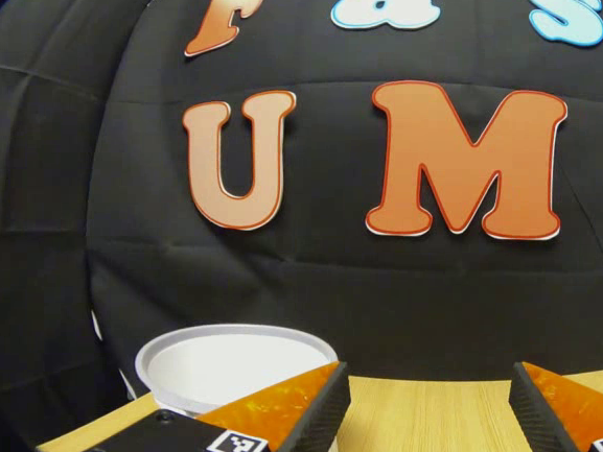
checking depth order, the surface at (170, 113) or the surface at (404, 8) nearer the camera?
The surface at (404, 8).
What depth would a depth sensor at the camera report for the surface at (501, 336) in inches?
20.3 inches.
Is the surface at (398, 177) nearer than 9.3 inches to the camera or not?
No.
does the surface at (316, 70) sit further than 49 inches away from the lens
No.
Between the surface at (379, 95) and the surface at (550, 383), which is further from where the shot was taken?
The surface at (379, 95).
